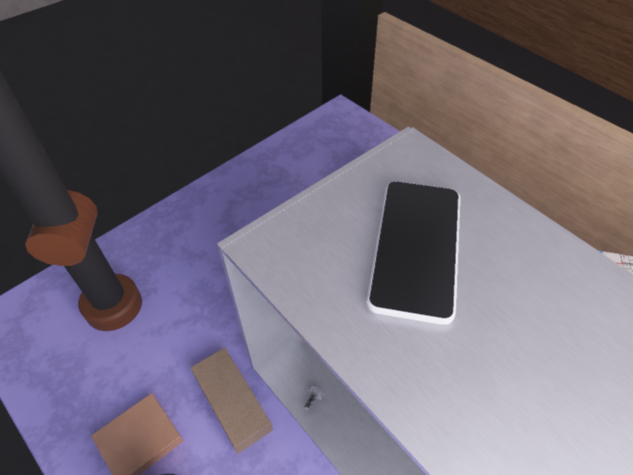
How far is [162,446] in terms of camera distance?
2.044 ft

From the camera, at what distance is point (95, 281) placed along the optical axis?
2.222ft

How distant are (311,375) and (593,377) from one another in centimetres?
38.0

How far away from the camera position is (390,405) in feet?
1.263

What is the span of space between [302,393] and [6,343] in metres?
0.438

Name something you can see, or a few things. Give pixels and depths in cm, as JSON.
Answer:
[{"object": "box", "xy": [137, 438], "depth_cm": 62.9}, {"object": "phone", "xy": [416, 253], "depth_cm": 46.4}, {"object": "bolt", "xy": [314, 396], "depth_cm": 65.8}]

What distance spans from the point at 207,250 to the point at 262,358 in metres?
0.228

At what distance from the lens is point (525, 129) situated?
0.933 m

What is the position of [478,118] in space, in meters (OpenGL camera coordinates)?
(0.325, 0.240, -1.001)

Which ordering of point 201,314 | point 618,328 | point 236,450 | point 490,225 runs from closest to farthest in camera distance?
point 618,328
point 490,225
point 236,450
point 201,314

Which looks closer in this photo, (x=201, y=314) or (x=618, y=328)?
(x=618, y=328)

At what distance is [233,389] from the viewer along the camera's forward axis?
65.5 centimetres

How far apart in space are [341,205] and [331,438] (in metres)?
0.313

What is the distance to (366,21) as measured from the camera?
1.783 metres

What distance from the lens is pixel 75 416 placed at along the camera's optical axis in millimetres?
669

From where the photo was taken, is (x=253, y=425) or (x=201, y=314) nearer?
(x=253, y=425)

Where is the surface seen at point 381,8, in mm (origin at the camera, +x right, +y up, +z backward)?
(232, 823, -1795)

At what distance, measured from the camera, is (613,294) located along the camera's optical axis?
443mm
